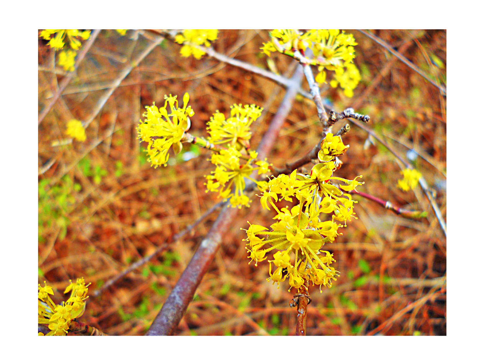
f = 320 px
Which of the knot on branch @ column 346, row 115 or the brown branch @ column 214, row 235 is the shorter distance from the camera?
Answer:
The knot on branch is in front.
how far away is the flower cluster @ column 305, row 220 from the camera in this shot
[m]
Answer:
0.086 metres from the camera.
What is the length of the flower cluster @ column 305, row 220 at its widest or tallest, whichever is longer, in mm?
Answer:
42 millimetres, roughly.
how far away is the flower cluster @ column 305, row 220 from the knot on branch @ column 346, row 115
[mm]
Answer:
Best guess: 30 millimetres.
